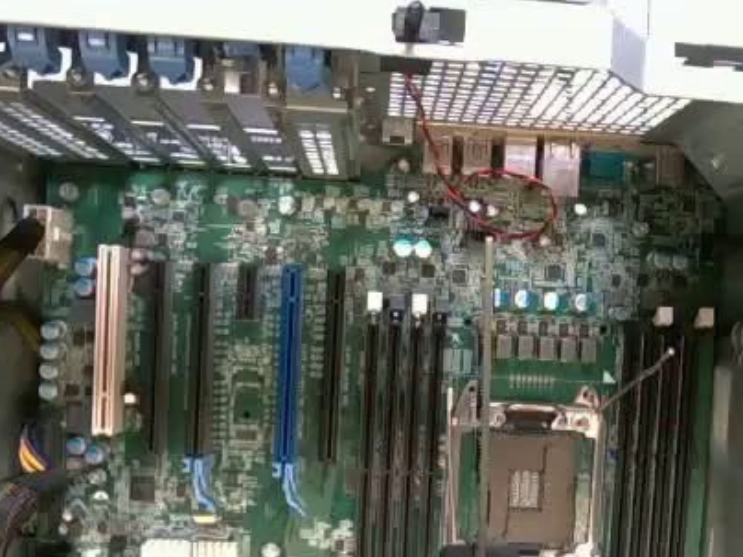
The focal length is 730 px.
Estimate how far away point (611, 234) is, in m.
0.351
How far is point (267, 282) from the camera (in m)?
0.339
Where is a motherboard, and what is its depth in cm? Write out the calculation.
Location: (265, 342)
Edge pixels: (64, 444), (698, 434)
Span in the image = √((698 − 64)² + (444 − 434)²) = 634 px
Real span ≈ 30.2 cm
Distance = focal length × real span ÷ span in the image = 730 × 30.2 ÷ 634 = 34.8 cm
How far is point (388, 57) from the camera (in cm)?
20.7
